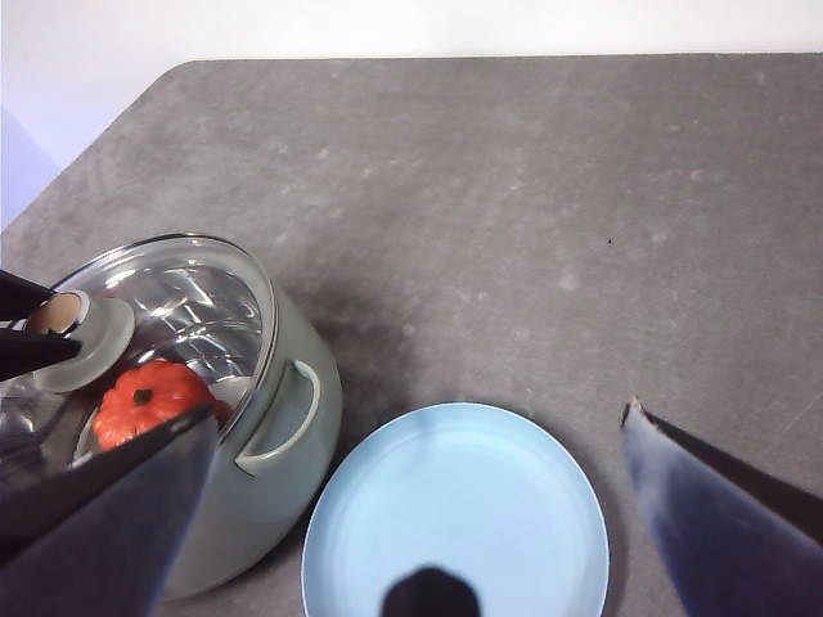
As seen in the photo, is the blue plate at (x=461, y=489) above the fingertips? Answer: no
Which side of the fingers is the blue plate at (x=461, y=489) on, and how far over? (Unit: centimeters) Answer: right 2.8
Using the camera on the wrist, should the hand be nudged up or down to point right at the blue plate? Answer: down
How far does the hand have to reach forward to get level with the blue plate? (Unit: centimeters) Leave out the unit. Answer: 22.3
